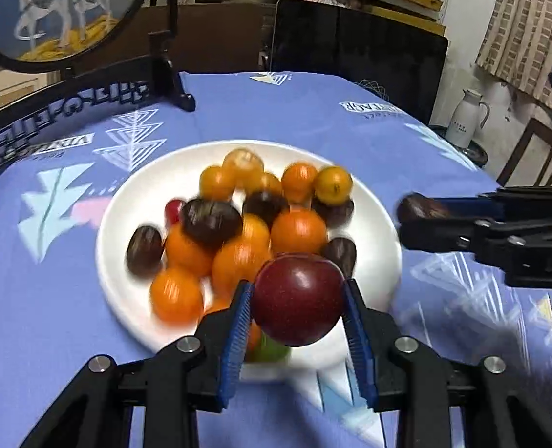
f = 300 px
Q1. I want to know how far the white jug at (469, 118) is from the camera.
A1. Around 117.3 centimeters

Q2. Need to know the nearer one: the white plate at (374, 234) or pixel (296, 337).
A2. Pixel (296, 337)

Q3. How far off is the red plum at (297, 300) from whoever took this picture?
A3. Around 10.1 centimeters

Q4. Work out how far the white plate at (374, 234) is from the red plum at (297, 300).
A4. Around 19.1 centimeters

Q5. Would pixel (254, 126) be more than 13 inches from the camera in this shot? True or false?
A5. True

